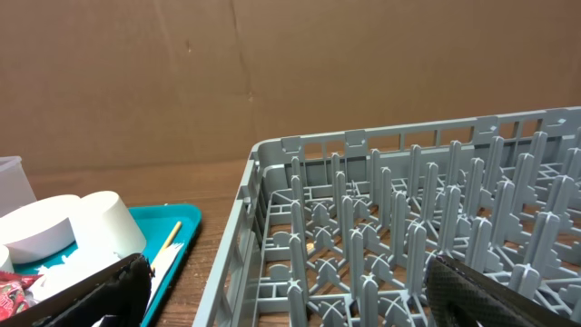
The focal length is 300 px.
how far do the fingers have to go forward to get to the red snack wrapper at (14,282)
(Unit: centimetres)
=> The forward offset of the red snack wrapper at (14,282) from the gripper's fingertips along the tool axis is 14 cm.
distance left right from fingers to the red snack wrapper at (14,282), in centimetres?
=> Compared with the fingertips, the red snack wrapper at (14,282) sits off to the side by 28 cm left.
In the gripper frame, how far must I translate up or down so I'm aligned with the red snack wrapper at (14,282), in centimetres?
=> From the hand camera's perspective, the red snack wrapper at (14,282) is offset from the gripper centerline by 16 cm down.
